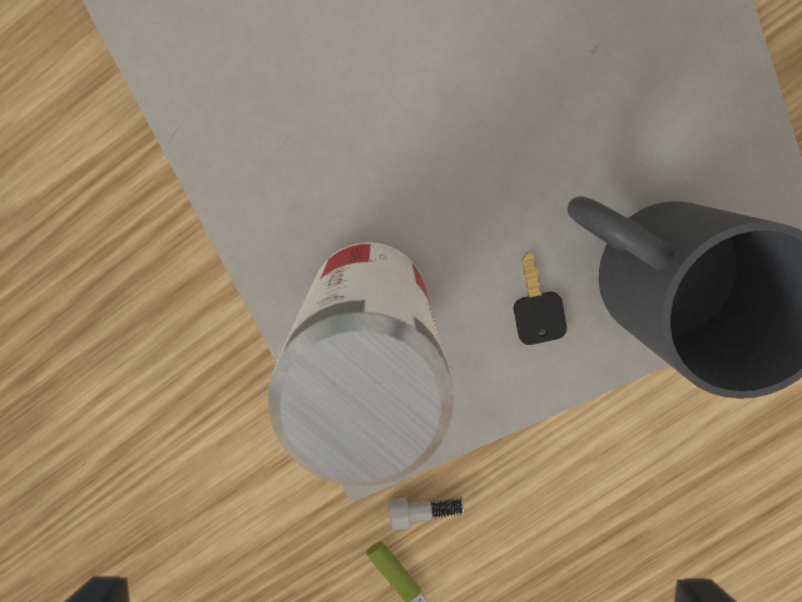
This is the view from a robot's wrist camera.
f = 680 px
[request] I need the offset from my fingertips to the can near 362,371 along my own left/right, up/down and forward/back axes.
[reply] left: 0.4 inches, up: 0.3 inches, forward: 3.3 inches
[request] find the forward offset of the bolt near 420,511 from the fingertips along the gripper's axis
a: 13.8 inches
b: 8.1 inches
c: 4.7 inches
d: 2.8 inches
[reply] b: 8.1 inches
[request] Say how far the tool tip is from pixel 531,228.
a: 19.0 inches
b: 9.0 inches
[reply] b: 9.0 inches
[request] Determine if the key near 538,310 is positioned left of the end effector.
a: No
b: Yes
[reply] a: No
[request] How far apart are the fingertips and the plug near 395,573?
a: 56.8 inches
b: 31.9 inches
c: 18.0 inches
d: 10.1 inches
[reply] d: 10.1 inches
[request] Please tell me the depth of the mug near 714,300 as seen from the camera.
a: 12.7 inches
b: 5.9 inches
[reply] a: 12.7 inches
